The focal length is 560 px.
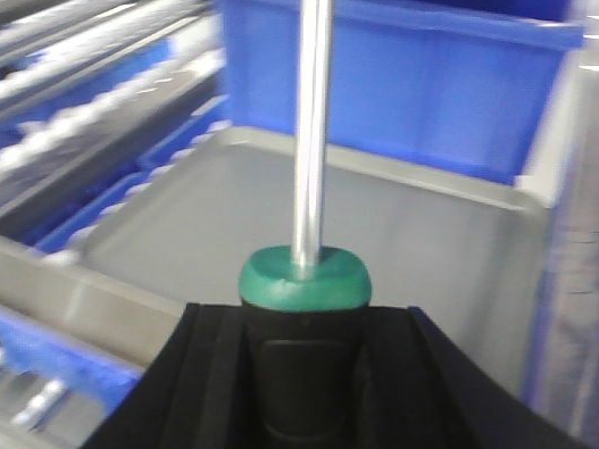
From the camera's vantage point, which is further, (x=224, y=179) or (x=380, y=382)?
(x=224, y=179)

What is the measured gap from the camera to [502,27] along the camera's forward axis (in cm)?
43.6

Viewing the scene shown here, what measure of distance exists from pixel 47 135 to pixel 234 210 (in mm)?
266

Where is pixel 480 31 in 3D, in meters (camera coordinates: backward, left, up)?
(-0.444, -0.144, 0.155)

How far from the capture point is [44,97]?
780 mm

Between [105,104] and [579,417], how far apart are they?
1.969ft

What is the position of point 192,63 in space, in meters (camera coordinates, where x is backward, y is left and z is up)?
(-0.747, 0.143, 0.216)

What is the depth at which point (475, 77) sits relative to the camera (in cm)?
47.9

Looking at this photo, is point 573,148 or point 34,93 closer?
point 573,148

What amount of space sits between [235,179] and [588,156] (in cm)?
35.3

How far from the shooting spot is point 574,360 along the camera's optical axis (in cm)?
37.0

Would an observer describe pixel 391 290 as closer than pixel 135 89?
Yes

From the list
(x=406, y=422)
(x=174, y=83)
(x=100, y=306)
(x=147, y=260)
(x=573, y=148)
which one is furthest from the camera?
(x=174, y=83)

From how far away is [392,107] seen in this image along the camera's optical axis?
0.532 m

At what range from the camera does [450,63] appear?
481mm

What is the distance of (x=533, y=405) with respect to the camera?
0.347m

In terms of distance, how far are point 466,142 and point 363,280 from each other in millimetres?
447

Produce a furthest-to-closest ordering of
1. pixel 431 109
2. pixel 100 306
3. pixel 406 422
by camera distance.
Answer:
pixel 431 109
pixel 100 306
pixel 406 422

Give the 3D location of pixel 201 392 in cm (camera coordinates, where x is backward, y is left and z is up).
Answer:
(-8.8, 1.5, -2.6)

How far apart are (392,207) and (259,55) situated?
0.672 feet

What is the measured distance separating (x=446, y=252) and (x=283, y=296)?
0.392 meters

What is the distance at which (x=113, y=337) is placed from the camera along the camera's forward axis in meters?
0.434

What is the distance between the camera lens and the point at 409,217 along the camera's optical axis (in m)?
0.506
